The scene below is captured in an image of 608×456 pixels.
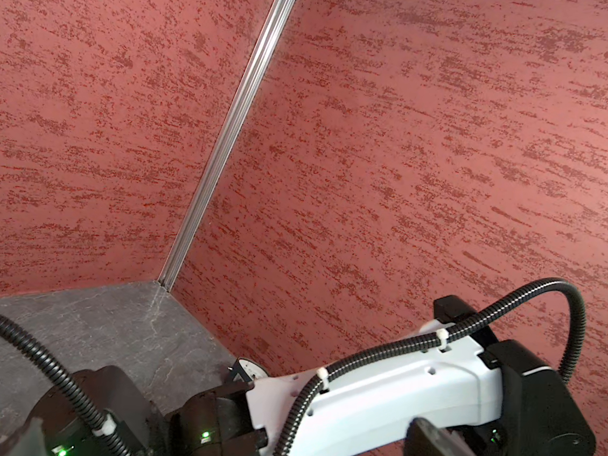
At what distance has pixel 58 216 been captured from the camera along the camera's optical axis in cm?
62.7

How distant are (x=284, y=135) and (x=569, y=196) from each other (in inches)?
21.28

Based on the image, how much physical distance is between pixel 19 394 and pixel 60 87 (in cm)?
45.0

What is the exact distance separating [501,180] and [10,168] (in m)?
0.85

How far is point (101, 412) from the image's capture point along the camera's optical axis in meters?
0.21

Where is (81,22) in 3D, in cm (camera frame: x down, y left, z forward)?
(-30.3, 34.7, 51.2)

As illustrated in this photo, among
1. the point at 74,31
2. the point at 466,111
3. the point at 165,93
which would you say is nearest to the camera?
the point at 74,31

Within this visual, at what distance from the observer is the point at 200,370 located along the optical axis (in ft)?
2.40

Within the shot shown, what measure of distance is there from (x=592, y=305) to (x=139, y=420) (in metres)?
0.72

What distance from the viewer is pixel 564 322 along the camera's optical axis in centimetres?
70.7

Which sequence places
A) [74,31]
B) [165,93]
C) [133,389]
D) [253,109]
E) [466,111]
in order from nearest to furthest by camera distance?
[133,389]
[74,31]
[165,93]
[466,111]
[253,109]

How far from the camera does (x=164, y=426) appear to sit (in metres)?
0.28

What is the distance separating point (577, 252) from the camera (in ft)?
2.31

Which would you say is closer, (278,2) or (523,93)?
(523,93)

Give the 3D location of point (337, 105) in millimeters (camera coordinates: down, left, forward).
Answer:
(-258, -66, 858)

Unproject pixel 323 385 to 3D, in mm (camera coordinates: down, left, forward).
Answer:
(115, -13, 293)

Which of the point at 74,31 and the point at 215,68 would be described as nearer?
the point at 74,31

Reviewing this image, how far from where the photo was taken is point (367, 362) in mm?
313

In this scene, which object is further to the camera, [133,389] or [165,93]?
[165,93]

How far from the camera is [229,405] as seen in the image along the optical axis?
29.0 centimetres

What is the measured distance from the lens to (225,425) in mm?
272

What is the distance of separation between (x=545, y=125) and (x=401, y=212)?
25.9 centimetres

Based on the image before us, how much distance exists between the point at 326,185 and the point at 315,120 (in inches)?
5.69
